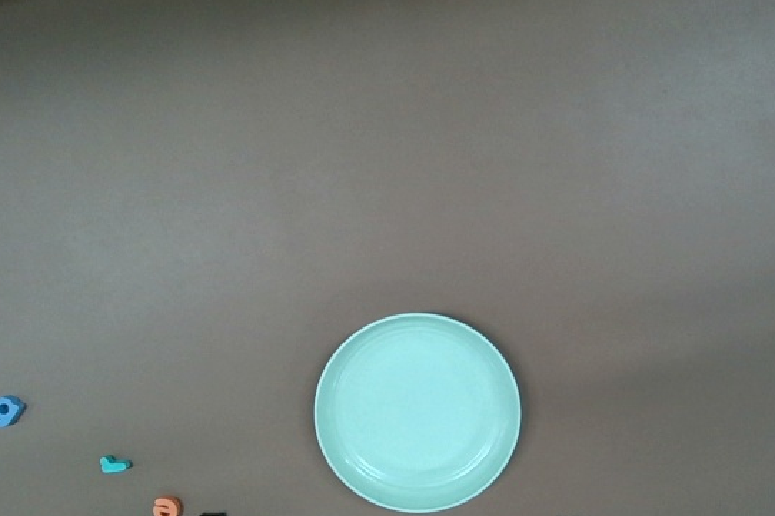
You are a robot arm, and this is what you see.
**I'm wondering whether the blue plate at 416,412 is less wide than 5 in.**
no

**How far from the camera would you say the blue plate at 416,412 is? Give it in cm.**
55.1

